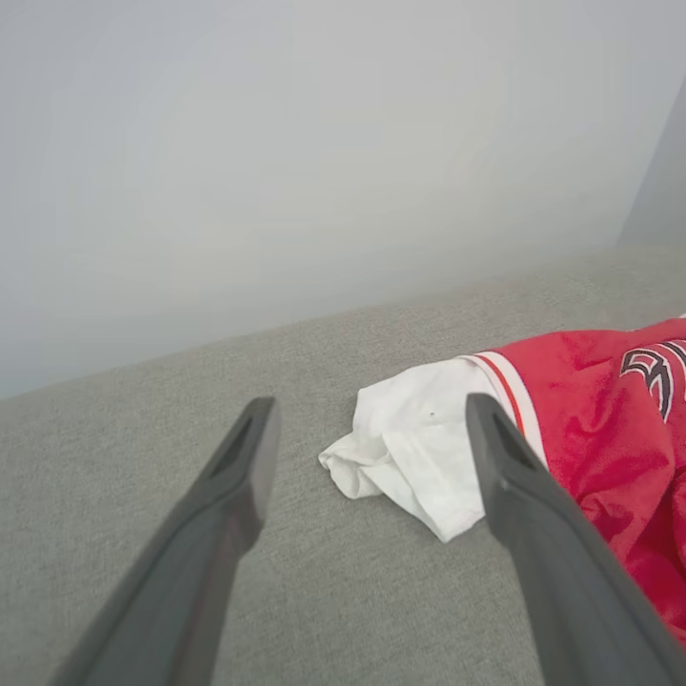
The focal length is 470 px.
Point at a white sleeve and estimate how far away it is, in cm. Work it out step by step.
Position in the image: (401, 458)
Endpoints: (393, 500), (460, 358)
Size in pixels = √((460 - 393)² + (500 - 358)²) = 157 px
Physical size ≈ 9.1 cm
Distance = focal length · physical size / size in pixels = 470 · 9.1 / 157 = 27.2 cm
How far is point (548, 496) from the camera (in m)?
0.074
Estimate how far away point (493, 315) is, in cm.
39.7
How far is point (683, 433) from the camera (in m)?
0.273
